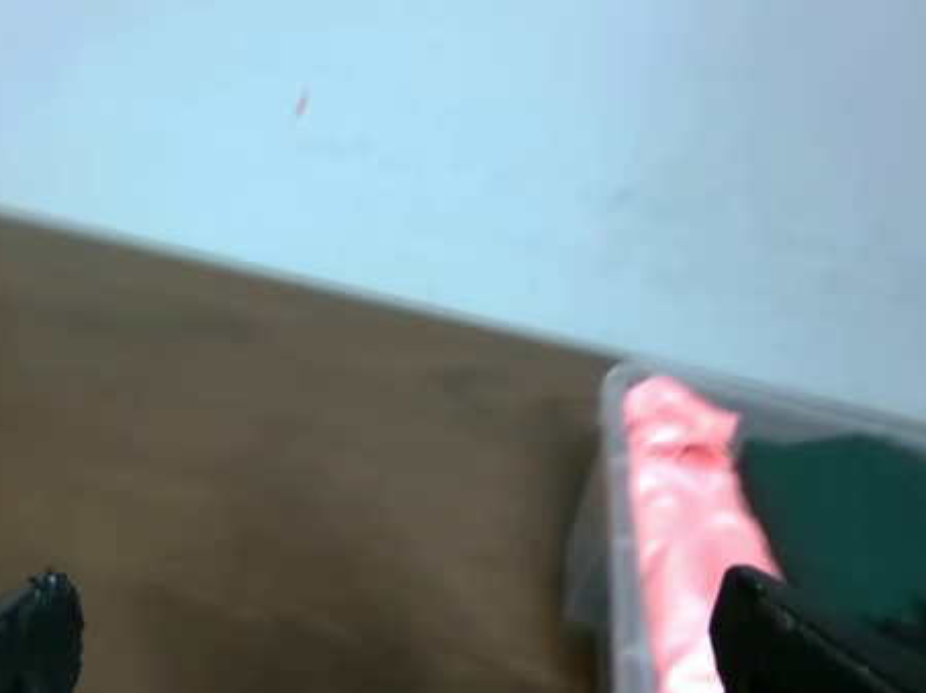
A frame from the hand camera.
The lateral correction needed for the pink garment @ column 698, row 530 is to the right.
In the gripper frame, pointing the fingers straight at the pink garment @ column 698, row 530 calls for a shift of 5.7 inches right and 5.0 inches down.
